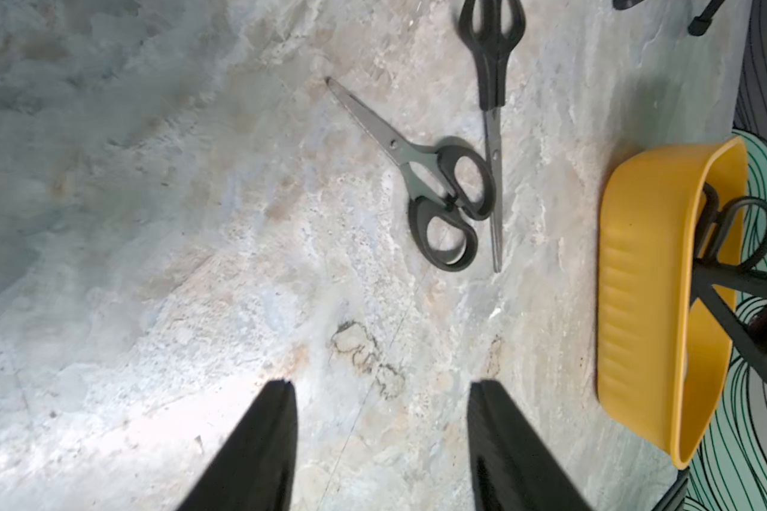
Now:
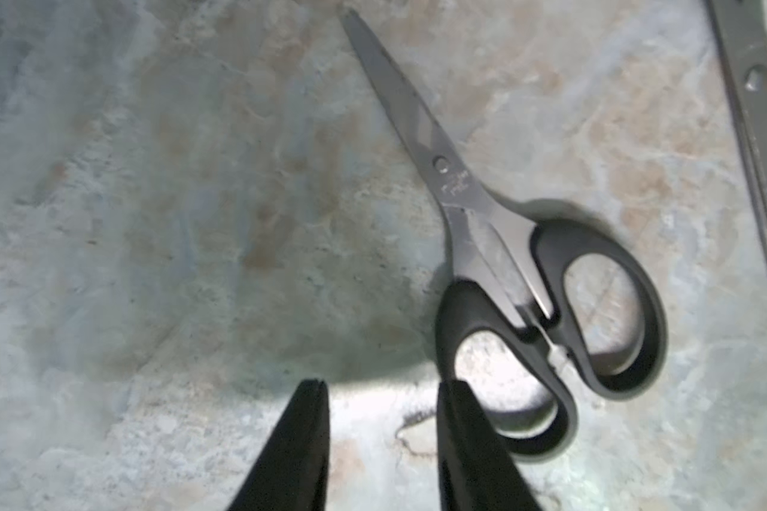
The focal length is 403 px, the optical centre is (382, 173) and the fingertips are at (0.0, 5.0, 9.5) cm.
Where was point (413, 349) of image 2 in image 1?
[350, 280]
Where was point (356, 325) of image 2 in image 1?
[323, 262]
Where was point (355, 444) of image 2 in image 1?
[308, 345]
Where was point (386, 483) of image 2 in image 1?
[321, 373]
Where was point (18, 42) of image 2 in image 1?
[148, 24]
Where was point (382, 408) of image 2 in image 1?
[327, 320]
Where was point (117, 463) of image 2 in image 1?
[133, 374]
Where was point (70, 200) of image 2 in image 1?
[155, 148]
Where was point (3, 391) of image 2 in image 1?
[41, 308]
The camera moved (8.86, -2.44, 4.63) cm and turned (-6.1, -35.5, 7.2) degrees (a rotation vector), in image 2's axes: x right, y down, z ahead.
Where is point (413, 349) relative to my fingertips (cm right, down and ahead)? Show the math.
Match in image 1: (350, 280)
Lens distortion: small
With the camera's turn undone = (350, 280) rotated by (6.1, 35.5, -7.2) degrees = (635, 234)
Shift in x = 635 − 413 = 222 px
Pixels from centre = 635 − 382 = 253 px
Depth = (focal length × move right − pixels from centre × move ahead) / shift = (403 × 8.86 − 253 × 4.63) / 222 = (3570.58 − 1171.39) / 222 = 2399.19 / 222 = 10.8 cm
Right of the camera ≈ 0.8 cm
Down from the camera ≈ 4.4 cm
Offset = (right, down, depth) − fingertips = (0.8, 4.4, 10.8) − (0.0, 5.0, 9.5) = (0.8, -0.6, 1.3) cm
Would closing now pinch that exact spot? maybe
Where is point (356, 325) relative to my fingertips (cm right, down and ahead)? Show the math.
Match in image 1: (323, 262)
Lens distortion: small
With the camera's turn undone = (323, 262) rotated by (6.1, 35.5, -7.2) degrees = (598, 214)
Shift in x = 598 − 356 = 242 px
Pixels from centre = 598 − 382 = 216 px
Depth = (focal length × move right − pixels from centre × move ahead) / shift = (403 × 8.86 − 216 × 4.63) / 242 = (3570.58 − 1000.08) / 242 = 2570.5 / 242 = 10.6 cm
Right of the camera ≈ -0.7 cm
Down from the camera ≈ 3.7 cm
Offset = (right, down, depth) − fingertips = (-0.7, 3.7, 10.6) − (0.0, 5.0, 9.5) = (-0.7, -1.3, 1.1) cm
Would closing now pinch that exact spot? no
